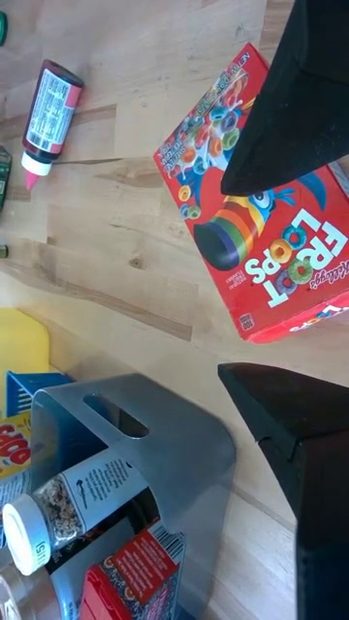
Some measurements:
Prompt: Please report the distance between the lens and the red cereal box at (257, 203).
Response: 5.7 inches

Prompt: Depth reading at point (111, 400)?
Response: 8.6 inches

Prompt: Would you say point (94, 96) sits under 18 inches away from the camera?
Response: yes

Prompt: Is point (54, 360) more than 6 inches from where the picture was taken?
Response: yes

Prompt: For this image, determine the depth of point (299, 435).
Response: 2.3 inches

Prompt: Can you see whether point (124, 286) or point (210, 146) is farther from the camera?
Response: point (124, 286)

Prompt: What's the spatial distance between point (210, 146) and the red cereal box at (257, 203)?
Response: 1.6 inches

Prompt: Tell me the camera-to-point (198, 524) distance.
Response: 7.3 inches

